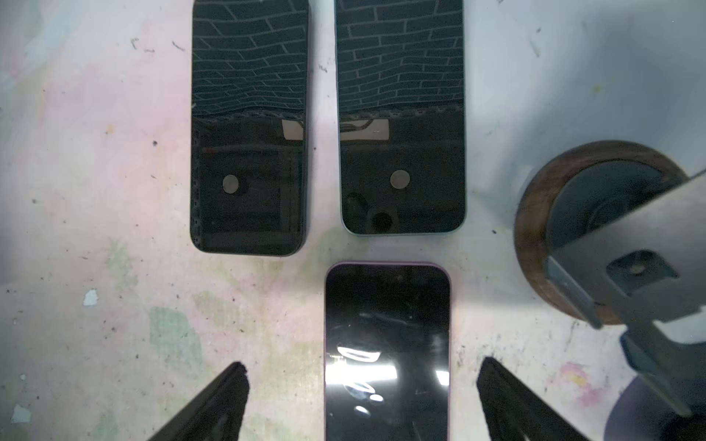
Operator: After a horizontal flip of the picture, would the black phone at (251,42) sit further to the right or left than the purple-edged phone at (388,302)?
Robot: Right.
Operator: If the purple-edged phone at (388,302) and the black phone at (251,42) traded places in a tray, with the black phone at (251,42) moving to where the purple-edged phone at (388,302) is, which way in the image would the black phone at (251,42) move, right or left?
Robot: Right.
